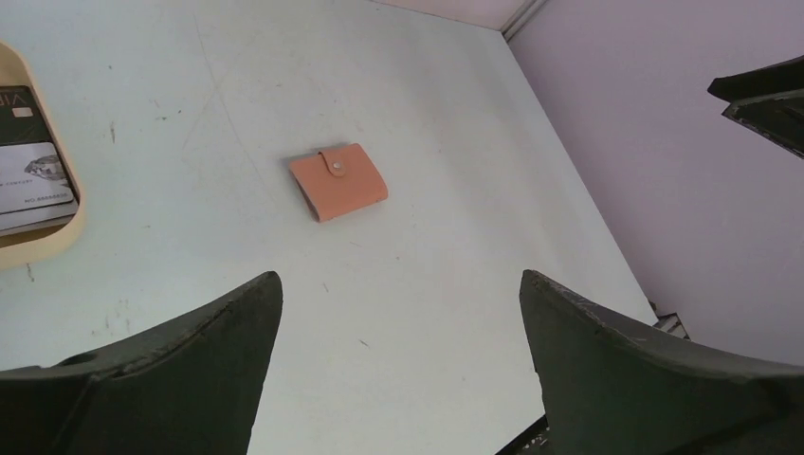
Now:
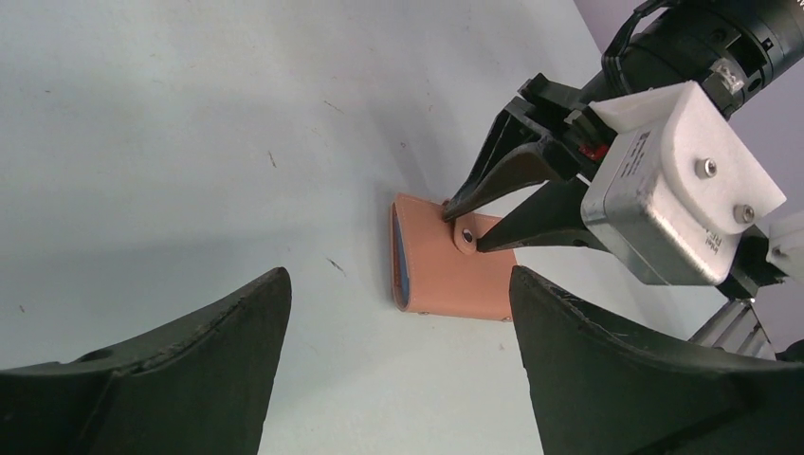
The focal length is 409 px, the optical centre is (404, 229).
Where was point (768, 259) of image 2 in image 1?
moved
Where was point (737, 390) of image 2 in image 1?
on the gripper
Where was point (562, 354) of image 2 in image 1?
on the gripper
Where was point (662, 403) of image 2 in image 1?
on the gripper
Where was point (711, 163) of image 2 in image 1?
moved
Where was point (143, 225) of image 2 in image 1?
hidden
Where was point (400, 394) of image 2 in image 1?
[403, 412]
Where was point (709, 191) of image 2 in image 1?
moved
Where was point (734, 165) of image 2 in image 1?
moved
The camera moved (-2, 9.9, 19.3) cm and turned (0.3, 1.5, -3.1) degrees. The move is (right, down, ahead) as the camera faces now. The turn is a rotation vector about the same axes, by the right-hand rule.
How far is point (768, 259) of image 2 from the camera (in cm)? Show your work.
Same point in image 1: it moved, so can't triangulate
Depth ≈ 12.0 cm
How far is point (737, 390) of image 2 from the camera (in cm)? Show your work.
Same point in image 1: it moves with the camera, so can't triangulate
Depth ≈ 4.8 cm
